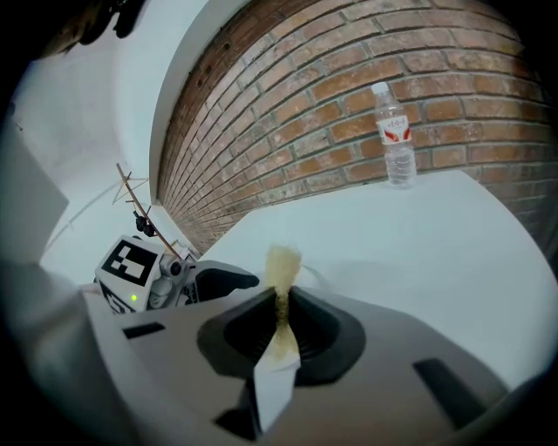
The estimated distance from the surface at (193, 236) to the surface at (308, 267) is 1969 millimeters.
Along the camera's viewing axis, the surface at (306, 141) is 343 millimeters out.
When the surface at (193, 236) and the surface at (308, 267) are compared by camera distance, the farther is the surface at (193, 236).
The distance between the lens and the surface at (280, 177) is 457 millimeters.
